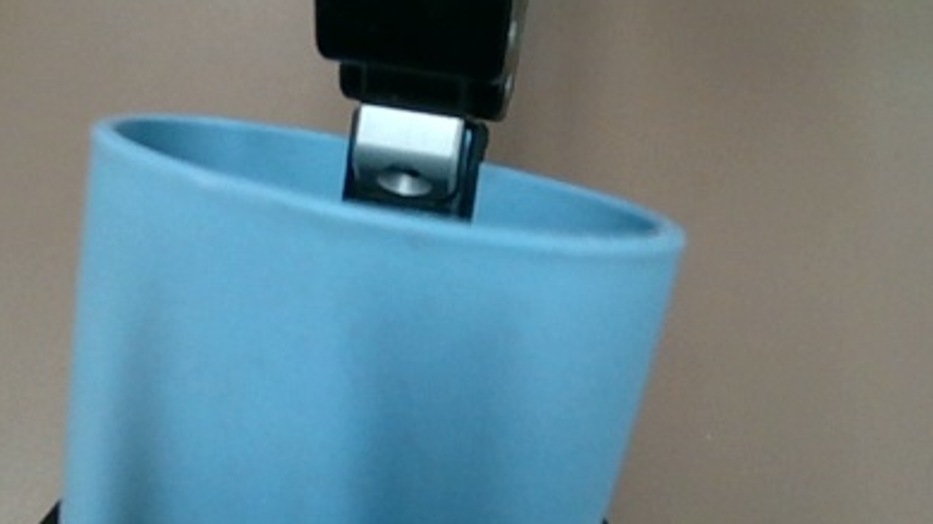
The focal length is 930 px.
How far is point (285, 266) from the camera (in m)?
0.134
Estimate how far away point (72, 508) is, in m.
0.162
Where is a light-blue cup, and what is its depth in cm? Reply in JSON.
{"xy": [350, 415], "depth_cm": 14.0}
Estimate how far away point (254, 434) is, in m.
0.141
